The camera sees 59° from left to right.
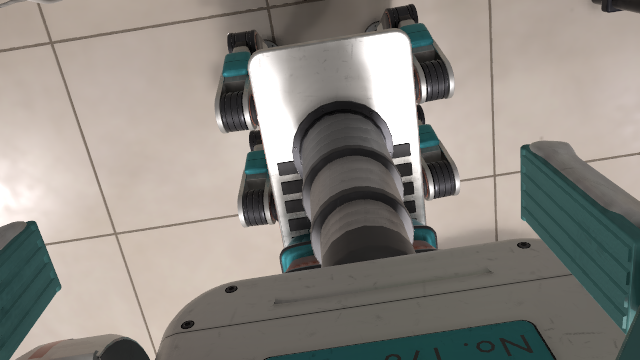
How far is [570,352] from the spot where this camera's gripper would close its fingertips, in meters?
0.31

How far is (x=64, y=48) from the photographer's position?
1.54 m

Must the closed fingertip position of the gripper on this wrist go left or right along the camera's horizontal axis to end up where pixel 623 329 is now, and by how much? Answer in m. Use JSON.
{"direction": "right", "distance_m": 0.077}

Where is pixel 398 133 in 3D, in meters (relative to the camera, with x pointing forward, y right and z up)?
(1.092, 0.152, 0.090)

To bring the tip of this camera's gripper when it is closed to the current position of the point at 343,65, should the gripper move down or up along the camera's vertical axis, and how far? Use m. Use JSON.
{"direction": "up", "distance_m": 0.222}

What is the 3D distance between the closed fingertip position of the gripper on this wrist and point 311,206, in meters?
0.67

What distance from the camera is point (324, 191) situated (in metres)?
0.80

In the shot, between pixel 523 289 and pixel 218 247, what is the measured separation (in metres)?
1.43

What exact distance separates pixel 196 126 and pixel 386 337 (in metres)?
1.30

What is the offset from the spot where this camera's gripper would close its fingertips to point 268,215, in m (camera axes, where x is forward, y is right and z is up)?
(1.036, -0.099, -0.065)

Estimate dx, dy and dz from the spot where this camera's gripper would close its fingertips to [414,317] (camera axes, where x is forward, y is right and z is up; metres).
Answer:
(0.287, 0.088, -0.101)

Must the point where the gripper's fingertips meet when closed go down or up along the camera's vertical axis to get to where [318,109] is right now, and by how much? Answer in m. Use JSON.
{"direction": "up", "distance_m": 0.143}

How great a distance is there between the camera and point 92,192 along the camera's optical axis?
171.5 cm

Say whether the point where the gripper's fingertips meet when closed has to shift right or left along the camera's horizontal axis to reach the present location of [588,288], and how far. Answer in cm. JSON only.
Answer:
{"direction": "right", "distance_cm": 7.5}

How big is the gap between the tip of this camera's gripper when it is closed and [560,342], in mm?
319

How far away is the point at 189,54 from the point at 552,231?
1518 millimetres

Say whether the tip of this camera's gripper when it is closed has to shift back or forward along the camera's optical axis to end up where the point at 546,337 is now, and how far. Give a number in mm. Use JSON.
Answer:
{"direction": "forward", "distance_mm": 243}

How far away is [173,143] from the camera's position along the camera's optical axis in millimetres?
1664

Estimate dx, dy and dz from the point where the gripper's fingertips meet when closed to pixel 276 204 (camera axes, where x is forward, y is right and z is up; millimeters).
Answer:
(970, -77, -38)

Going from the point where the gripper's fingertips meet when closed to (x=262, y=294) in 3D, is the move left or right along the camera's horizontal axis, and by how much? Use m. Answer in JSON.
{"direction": "left", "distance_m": 0.042}
